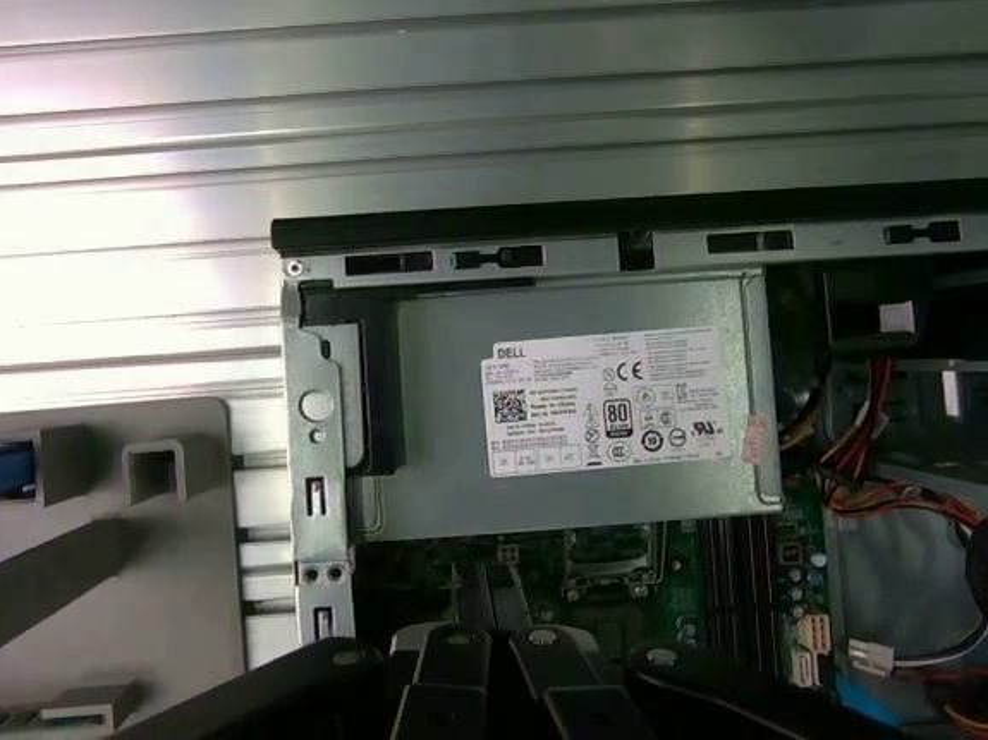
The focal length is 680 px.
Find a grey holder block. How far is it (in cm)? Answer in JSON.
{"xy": [181, 466], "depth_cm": 32.6}
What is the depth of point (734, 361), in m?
0.217
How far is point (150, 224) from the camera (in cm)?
37.8
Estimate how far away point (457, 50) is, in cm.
38.3
